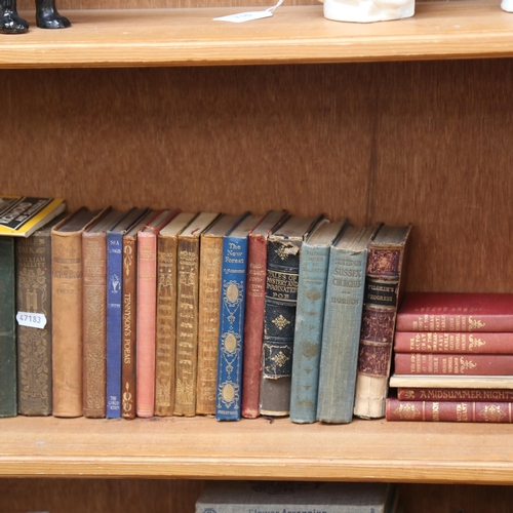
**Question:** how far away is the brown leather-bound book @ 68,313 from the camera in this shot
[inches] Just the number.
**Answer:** 42.8

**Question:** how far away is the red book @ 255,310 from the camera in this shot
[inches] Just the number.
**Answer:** 42.5

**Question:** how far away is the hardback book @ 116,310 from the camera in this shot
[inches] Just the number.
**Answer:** 42.7

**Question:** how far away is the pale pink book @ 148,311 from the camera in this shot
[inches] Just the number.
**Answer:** 42.8

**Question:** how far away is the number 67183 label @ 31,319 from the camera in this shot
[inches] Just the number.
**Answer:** 42.9

